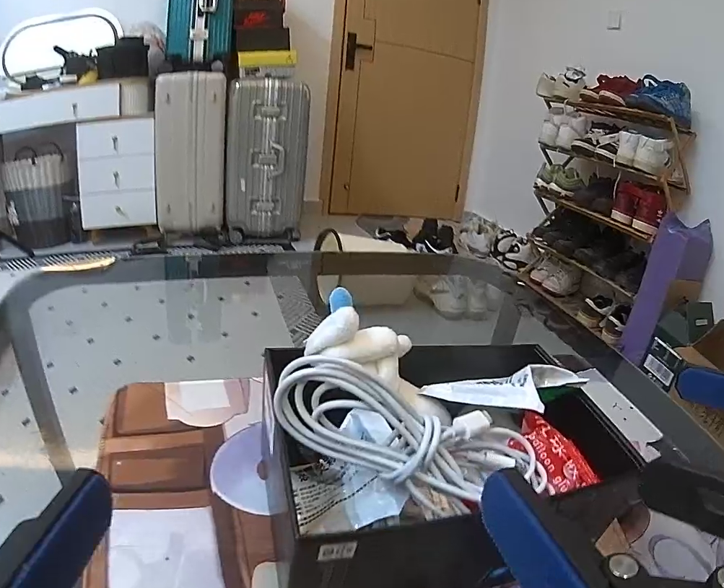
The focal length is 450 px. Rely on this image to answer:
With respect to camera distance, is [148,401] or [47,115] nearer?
[148,401]

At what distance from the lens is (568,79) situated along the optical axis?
1.551m

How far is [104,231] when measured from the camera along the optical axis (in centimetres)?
175.9

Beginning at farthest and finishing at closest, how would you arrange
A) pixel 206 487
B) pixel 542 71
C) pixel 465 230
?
pixel 465 230 → pixel 542 71 → pixel 206 487

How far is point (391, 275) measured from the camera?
0.592 metres

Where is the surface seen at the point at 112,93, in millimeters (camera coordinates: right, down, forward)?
(-979, -864, 1483)

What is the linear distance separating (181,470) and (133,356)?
0.480 feet

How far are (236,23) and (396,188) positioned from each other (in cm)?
134.7

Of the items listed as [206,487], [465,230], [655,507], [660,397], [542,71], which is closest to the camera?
[655,507]

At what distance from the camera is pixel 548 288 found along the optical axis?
1.853 meters

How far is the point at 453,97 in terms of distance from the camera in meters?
2.475

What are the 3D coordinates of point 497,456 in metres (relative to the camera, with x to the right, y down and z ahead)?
(0.064, 0.072, 0.186)

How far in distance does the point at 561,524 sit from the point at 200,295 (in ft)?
1.442

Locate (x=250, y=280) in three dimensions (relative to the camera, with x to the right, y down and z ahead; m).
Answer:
(-0.131, -0.017, 0.513)

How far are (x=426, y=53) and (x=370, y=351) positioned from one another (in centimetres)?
256.9

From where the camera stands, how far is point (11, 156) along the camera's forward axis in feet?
5.362

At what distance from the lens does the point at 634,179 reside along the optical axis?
4.605 ft

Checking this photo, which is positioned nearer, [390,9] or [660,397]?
[660,397]

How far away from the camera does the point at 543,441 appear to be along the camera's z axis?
195 millimetres

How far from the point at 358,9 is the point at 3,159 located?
2026 millimetres

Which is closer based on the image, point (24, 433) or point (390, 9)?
point (24, 433)

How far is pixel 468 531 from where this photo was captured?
0.147 meters

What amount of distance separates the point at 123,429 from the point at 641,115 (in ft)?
5.709
